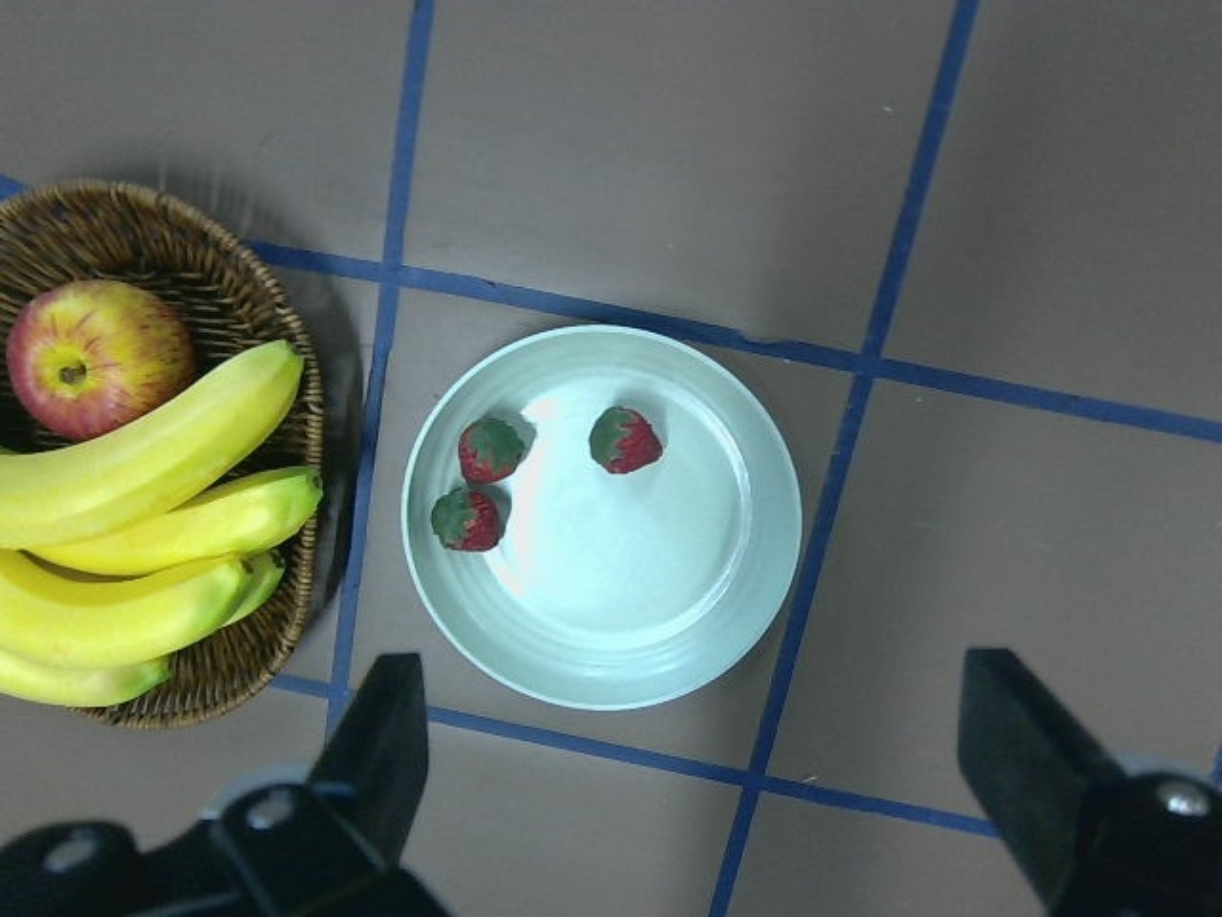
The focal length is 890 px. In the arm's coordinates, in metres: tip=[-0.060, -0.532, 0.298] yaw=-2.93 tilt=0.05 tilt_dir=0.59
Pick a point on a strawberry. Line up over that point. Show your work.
Strawberry: at (625, 444)
Spot straight below the gripper: (689, 405)
Error right in the image: about -0.030 m
Error up in the image: about -0.015 m
Image right, in the arm's axes = (cos(yaw), sin(yaw)) = (cos(-2.93), sin(-2.93)) = (-0.978, -0.210)
Image up, in the arm's axes = (-sin(yaw), cos(yaw)) = (0.210, -0.978)
Move = error right * image right + error up * image up = -0.030 * (-0.978, -0.210) + (-0.015) * (0.210, -0.978) = (0.026, 0.021) m
New position = tip + move = (-0.060, -0.532) + (0.026, 0.021) = (-0.034, -0.511) m
Length of the move = sqrt(0.026^2 + 0.021^2) = 0.033 m
Lined up before the move (within 0.02 m)? 0.033 >= 0.02, so no
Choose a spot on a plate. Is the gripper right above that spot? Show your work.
Plate: at (625, 587)
Spot straight below the gripper: (689, 405)
Error right in the image: about -0.033 m
Error up in the image: about -0.096 m
Image right, in the arm's axes = (cos(yaw), sin(yaw)) = (cos(-2.93), sin(-2.93)) = (-0.978, -0.210)
Image up, in the arm's axes = (-sin(yaw), cos(yaw)) = (0.210, -0.978)
Move = error right * image right + error up * image up = -0.033 * (-0.978, -0.210) + (-0.096) * (0.210, -0.978) = (0.012, 0.101) m
New position = tip + move = (-0.060, -0.532) + (0.012, 0.101) = (-0.048, -0.431) m
Length of the move = sqrt(0.012^2 + 0.101^2) = 0.102 m
Lined up (within 0.02 m)? 0.102 >= 0.02, so no
